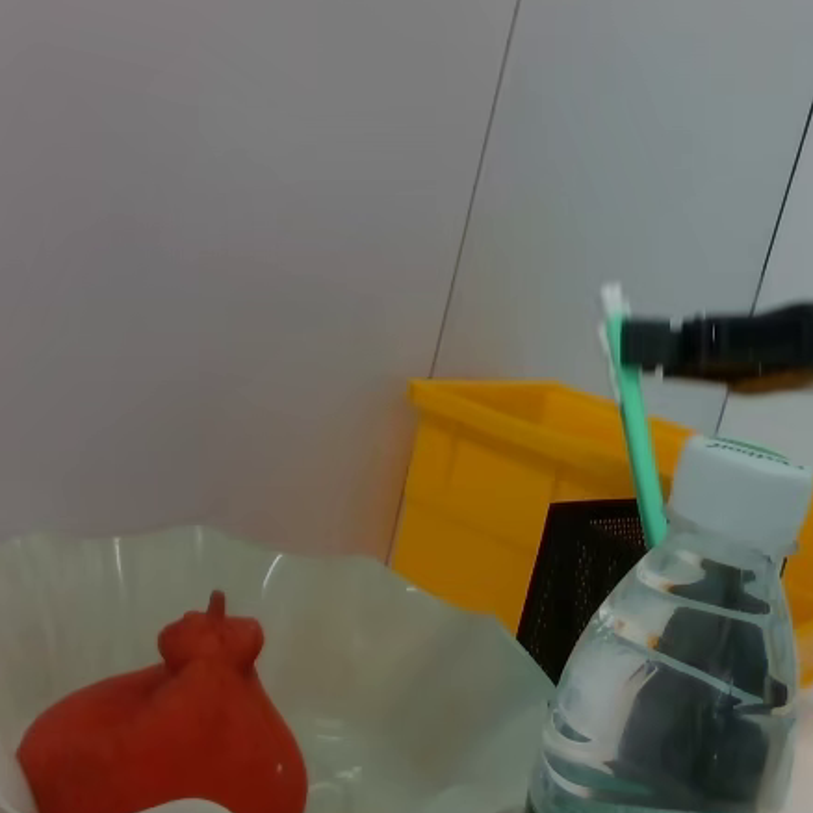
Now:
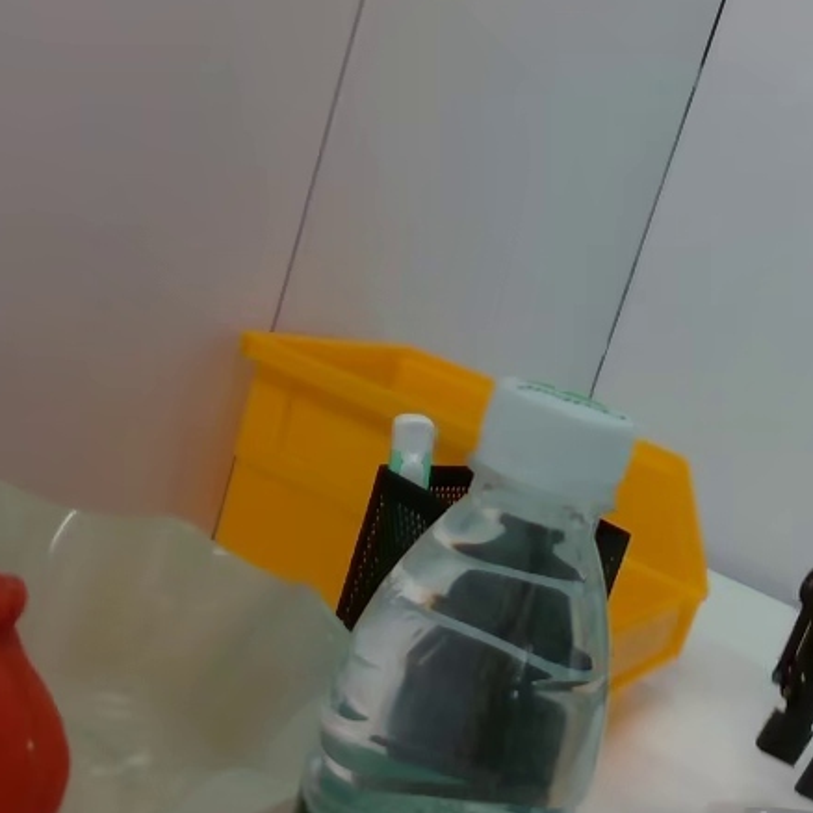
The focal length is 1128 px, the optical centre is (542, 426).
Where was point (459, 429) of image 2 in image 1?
[608, 459]
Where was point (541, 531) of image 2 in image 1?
[734, 572]
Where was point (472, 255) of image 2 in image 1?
[607, 290]
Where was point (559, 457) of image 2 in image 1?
[747, 507]
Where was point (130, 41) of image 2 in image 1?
[308, 131]
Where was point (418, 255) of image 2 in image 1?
[558, 295]
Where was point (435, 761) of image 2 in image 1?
[653, 778]
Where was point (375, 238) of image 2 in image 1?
[519, 283]
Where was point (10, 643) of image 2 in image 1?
[252, 678]
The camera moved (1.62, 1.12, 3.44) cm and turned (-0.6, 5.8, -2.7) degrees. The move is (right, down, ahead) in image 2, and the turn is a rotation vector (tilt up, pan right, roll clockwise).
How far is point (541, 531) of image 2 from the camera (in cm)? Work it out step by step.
Match in image 1: (734, 572)
Lens distortion: small
Corrected for the turn = (734, 572) rotated by (0.6, -5.8, 2.7) degrees = (611, 564)
Disparity in x = 611 - 541 = 70 px
Pixels from centre = 611 - 542 = 69 px
Depth = (focal length × move right - pixels from centre × move ahead) / disparity = (1128 × 1.62 - 69 × 3.44) / 70 = (1827.36 - 237.36) / 70 = 1590 / 70 = 22.7 cm
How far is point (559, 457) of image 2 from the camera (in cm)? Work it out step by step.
Match in image 1: (747, 507)
Lens distortion: small
Corrected for the turn = (747, 507) rotated by (0.6, -5.8, 2.7) degrees = (627, 501)
Disparity in x = 627 - 559 = 68 px
Pixels from centre = 627 - 542 = 85 px
Depth = (focal length × move right - pixels from centre × move ahead) / disparity = (1128 × 1.62 - 85 × 3.44) / 68 = (1827.36 - 292.4) / 68 = 1534.96 / 68 = 22.6 cm
